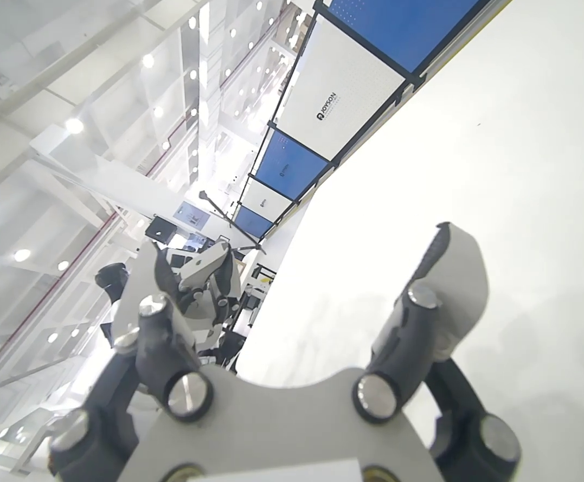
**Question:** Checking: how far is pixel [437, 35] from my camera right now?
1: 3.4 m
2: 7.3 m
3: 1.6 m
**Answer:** 3: 1.6 m

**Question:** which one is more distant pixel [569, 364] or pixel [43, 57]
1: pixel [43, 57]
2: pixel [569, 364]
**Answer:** 1: pixel [43, 57]

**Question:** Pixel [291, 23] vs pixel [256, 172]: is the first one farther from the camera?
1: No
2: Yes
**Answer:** 2: Yes

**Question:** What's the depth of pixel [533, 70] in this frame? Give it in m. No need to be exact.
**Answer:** 0.2 m

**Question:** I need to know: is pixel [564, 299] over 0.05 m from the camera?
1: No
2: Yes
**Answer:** 2: Yes

